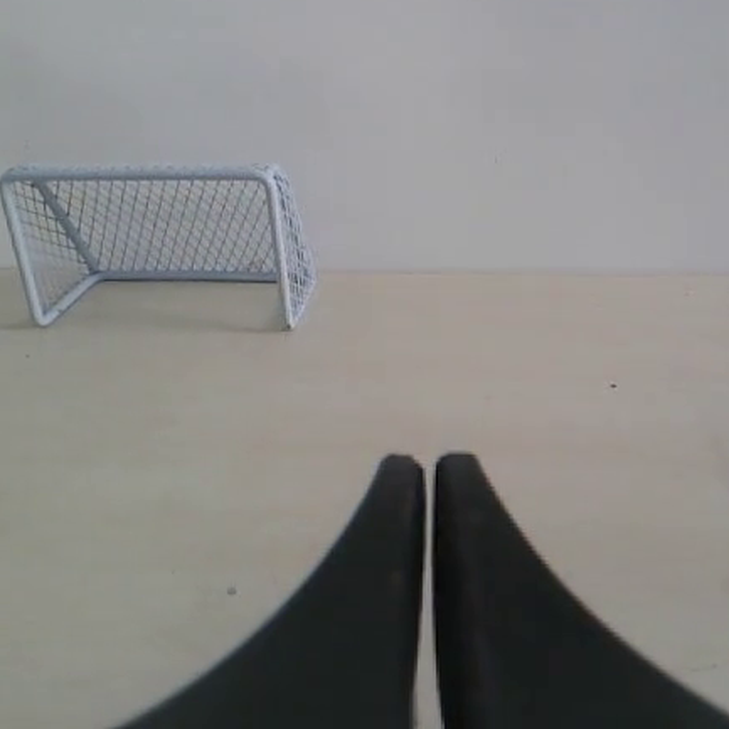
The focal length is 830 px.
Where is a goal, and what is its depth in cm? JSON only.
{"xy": [83, 224], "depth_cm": 68.5}
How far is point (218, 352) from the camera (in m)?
0.59
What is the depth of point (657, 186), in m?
0.65
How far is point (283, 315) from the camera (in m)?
0.61
